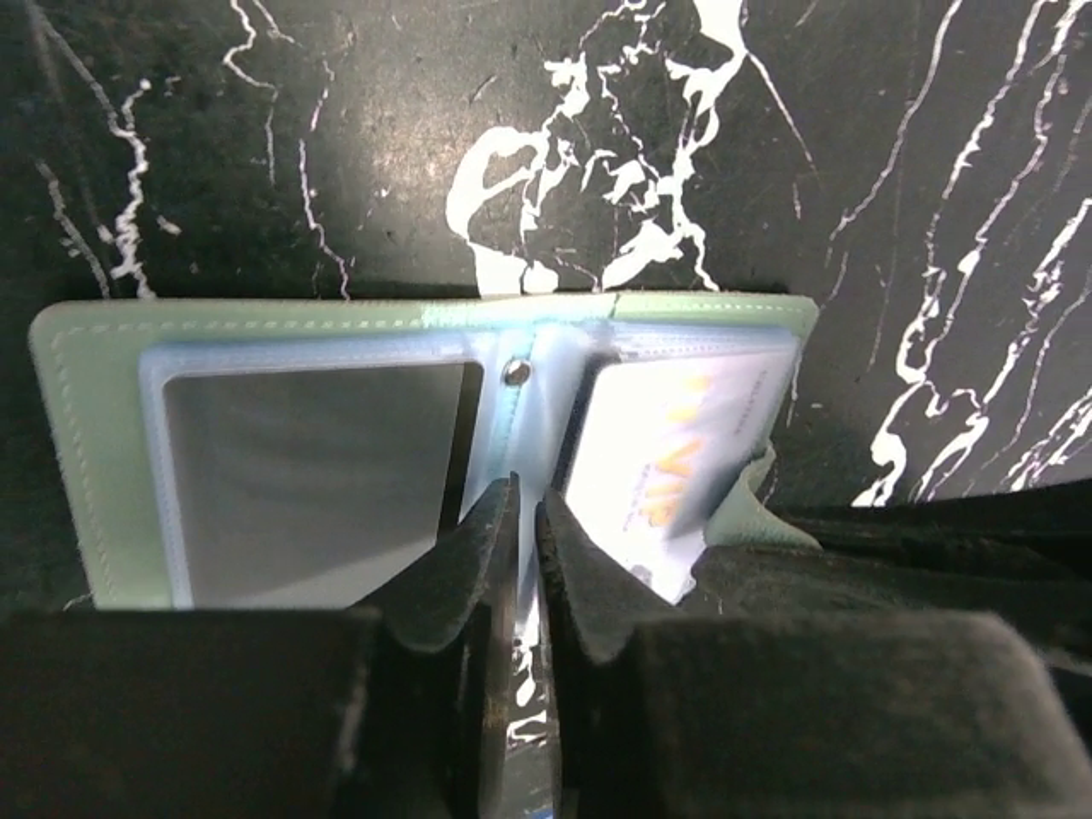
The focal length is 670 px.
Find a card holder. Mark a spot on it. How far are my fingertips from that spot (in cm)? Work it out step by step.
Where the fingertips would meet: at (525, 499), depth ≈ 14.9 cm
Card holder: at (263, 453), depth ≈ 12.5 cm
Forward = object depth − fingertip depth = 12.5 − 14.9 = -2.4 cm
Right of the fingertips ≈ -4.9 cm
Down from the fingertips ≈ -1.2 cm
Total distance = √(forward² + right² + down²) = √((-2.4)² + (-4.9)² + (-1.2)²) = 5.6 cm
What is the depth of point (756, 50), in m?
0.12
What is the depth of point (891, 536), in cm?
14.2
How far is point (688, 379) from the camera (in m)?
0.15
